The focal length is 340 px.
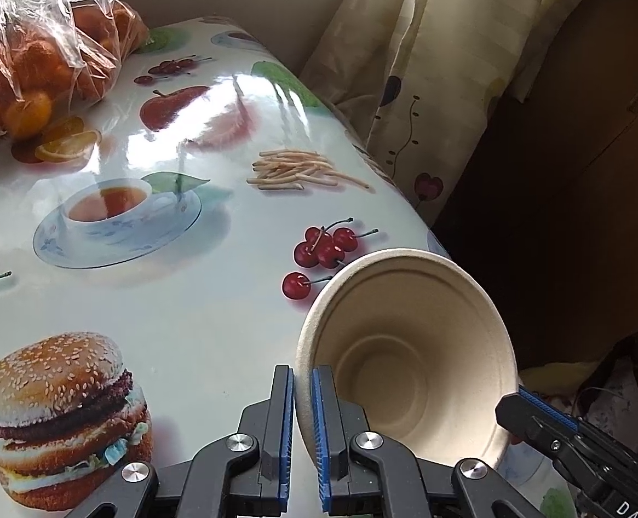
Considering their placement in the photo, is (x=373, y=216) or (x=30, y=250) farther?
(x=373, y=216)

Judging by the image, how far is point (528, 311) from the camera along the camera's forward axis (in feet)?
2.56

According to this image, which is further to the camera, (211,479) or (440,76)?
(440,76)

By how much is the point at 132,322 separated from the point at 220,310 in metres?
0.05

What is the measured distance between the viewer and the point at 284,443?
0.08m

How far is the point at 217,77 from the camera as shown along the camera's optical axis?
29.0cm

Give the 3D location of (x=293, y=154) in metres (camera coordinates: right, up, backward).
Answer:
(-0.020, 0.084, -0.261)

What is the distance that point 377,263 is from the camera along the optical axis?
0.512 ft

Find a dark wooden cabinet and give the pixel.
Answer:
(630, 141)

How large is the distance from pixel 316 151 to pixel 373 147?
0.592 ft

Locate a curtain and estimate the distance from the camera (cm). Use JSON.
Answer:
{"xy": [438, 61], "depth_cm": 34.6}

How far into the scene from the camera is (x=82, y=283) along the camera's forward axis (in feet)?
0.49

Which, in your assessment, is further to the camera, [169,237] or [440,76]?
[440,76]

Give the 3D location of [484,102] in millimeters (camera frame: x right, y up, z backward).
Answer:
(215, 206, -366)

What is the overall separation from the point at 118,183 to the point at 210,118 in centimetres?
10.3

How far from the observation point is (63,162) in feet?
0.60

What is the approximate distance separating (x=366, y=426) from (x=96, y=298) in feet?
0.49

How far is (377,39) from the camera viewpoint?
478mm

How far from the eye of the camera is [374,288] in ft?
0.54

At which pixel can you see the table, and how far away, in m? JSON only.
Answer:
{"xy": [203, 306], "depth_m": 0.173}

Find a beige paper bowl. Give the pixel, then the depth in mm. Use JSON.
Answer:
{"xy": [411, 355], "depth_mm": 185}
